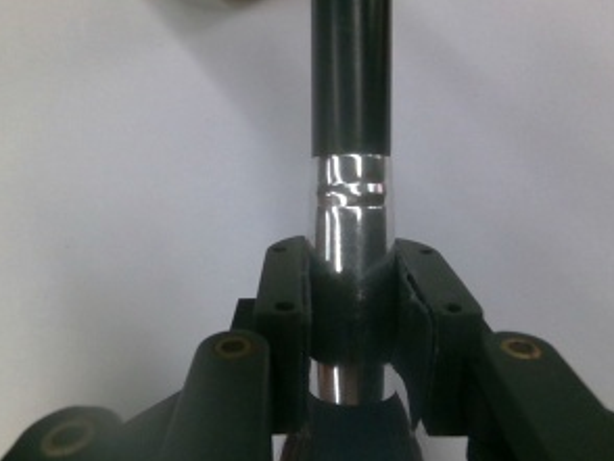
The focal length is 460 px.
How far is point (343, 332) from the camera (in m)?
0.086
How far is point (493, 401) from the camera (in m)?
0.061
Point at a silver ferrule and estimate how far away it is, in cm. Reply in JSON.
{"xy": [353, 222], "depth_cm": 7.5}
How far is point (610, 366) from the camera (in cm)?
14.5
